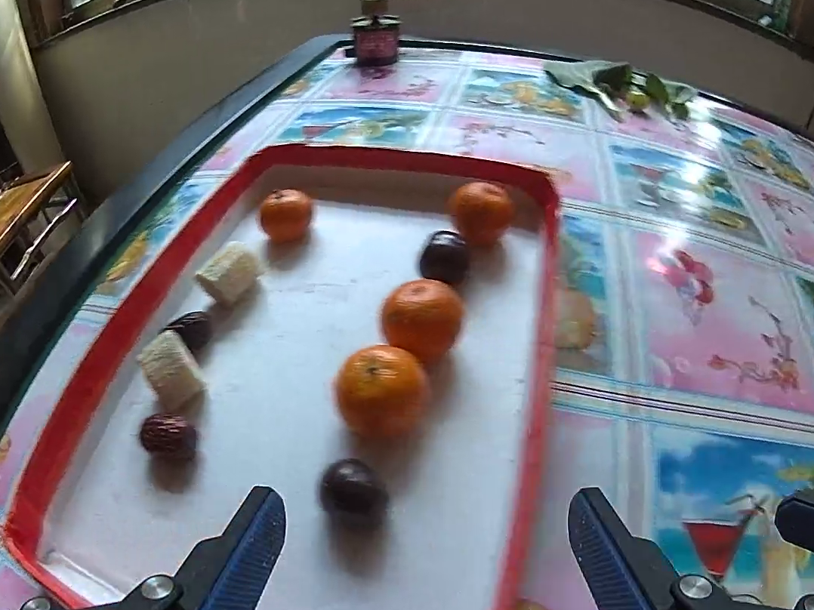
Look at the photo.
Prompt: Planning a pinch grasp: is the small fruit at pixel (379, 381) narrower than the 0.62 in finger gap? True or false?
Response: False.

